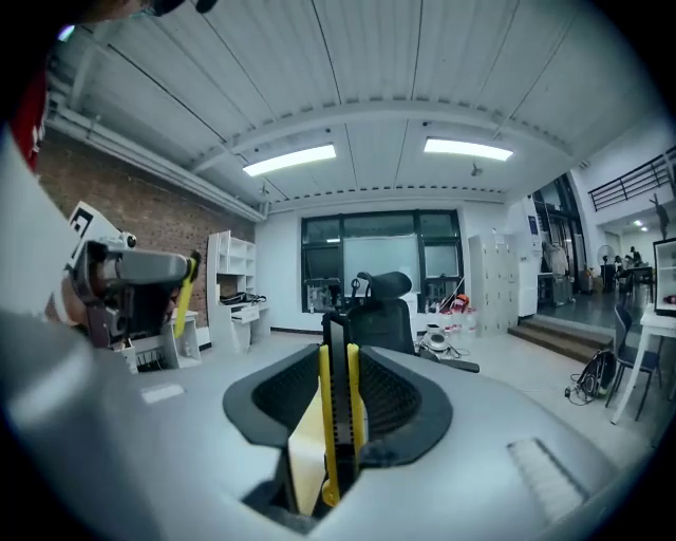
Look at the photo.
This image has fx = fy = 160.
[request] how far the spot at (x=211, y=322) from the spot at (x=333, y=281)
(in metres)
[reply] 2.42m.
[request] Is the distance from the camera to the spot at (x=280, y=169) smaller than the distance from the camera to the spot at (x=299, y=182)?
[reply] Yes.
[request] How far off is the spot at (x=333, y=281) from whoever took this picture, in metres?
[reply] 3.41m.
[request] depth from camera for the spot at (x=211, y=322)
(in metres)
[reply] 2.13m.
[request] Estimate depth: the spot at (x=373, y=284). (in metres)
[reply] 0.64m.
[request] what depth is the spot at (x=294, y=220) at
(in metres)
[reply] 3.37m.
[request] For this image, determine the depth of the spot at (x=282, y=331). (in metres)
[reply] 3.21m.
